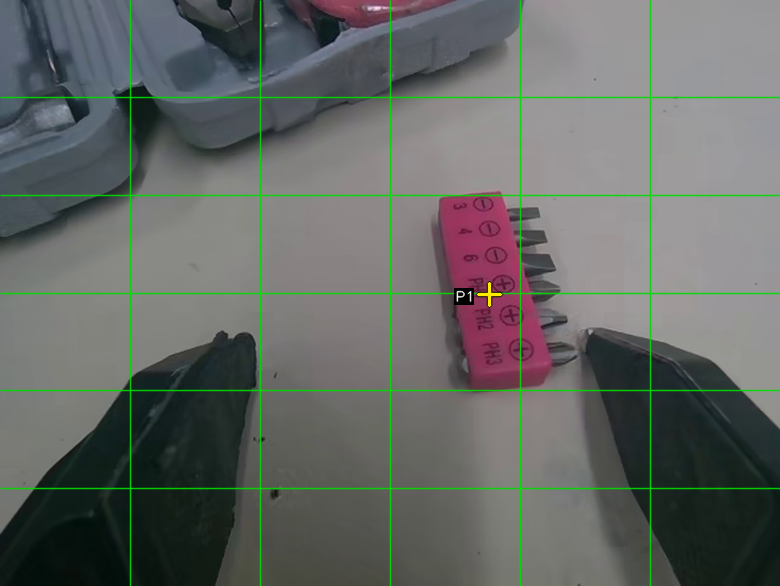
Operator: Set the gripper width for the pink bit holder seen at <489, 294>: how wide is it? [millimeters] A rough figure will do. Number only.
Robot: 16
